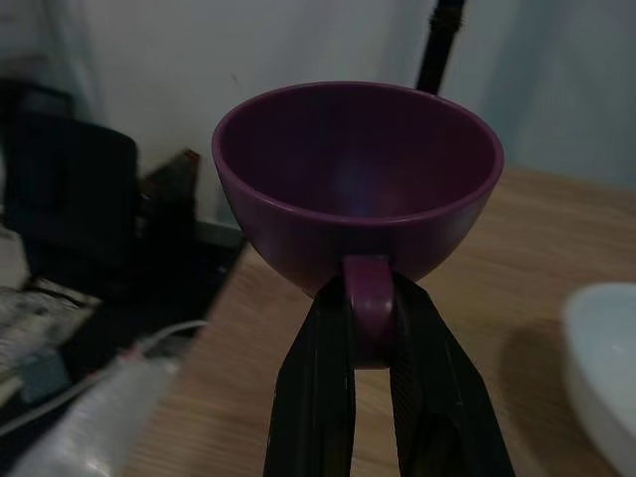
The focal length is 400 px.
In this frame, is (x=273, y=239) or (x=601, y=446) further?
(x=601, y=446)

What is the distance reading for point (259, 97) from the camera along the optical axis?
138 mm

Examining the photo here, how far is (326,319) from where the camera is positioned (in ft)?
0.261

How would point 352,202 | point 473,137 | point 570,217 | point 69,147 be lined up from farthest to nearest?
1. point 69,147
2. point 570,217
3. point 352,202
4. point 473,137

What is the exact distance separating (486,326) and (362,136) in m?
0.181

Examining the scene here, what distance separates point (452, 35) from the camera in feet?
2.396

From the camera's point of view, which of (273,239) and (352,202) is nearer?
(273,239)

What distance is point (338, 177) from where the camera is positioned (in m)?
0.170

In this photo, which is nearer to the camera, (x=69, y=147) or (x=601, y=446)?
(x=601, y=446)

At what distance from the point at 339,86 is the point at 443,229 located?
8.2 cm

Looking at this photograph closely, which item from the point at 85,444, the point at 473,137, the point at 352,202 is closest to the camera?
the point at 473,137

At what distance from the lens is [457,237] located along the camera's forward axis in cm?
10.8

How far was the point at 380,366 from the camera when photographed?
0.298ft

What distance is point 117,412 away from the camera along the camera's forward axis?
0.659 m

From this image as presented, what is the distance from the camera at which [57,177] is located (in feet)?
3.109

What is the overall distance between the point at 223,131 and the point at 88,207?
95.8 centimetres

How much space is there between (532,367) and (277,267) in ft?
0.687

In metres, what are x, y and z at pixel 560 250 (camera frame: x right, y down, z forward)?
(0.222, 0.017, 0.367)

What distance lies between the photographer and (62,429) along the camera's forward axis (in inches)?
24.42

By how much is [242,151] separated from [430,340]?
92mm

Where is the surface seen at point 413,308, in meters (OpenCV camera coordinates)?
(0.020, 0.016, 0.083)

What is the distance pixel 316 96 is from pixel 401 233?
0.266 feet

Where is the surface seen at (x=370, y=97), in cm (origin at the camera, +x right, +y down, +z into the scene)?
(2.0, -5.3, 15.8)
